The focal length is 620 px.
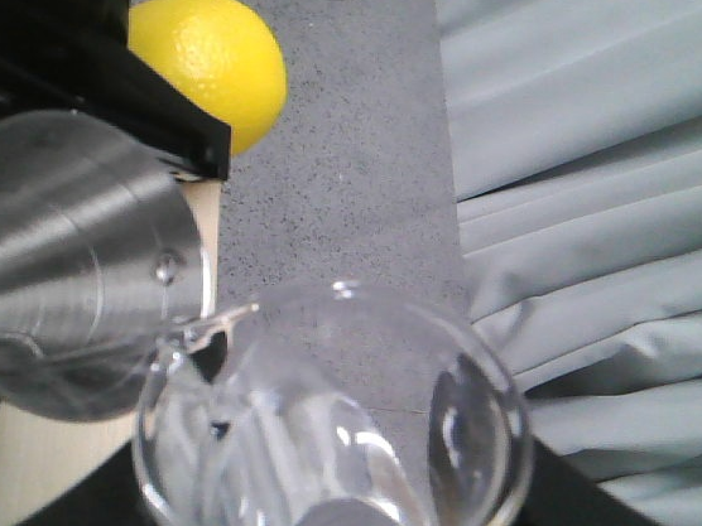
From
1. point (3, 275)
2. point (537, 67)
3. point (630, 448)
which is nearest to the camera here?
point (3, 275)

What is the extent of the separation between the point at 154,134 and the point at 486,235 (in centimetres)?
43.1

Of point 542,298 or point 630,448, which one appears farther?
point 542,298

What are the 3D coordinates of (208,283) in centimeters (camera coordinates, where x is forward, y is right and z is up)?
(11.0, -2.5, -0.4)

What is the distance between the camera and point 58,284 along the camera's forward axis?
4.24 inches

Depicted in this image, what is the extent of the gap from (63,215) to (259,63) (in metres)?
0.145

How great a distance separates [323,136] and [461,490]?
338 mm

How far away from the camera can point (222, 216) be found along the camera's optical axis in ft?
1.038

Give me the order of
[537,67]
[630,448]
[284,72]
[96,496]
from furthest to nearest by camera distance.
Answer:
[537,67]
[630,448]
[284,72]
[96,496]

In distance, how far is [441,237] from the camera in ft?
1.783

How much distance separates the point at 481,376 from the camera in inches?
3.98

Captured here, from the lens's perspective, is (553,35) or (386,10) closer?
(386,10)

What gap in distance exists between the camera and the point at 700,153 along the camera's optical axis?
0.473m

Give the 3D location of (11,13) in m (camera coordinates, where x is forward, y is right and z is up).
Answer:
(0.111, -0.062, 0.045)

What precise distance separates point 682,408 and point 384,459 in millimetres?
397

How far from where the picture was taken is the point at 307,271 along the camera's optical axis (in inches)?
14.50

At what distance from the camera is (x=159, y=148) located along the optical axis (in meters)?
0.177

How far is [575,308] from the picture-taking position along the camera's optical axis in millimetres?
501

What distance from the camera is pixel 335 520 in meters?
0.110

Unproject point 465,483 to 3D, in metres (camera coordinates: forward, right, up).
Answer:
(0.100, 0.018, -0.035)

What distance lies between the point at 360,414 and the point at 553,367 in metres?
0.416

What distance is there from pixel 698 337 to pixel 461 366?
395 millimetres
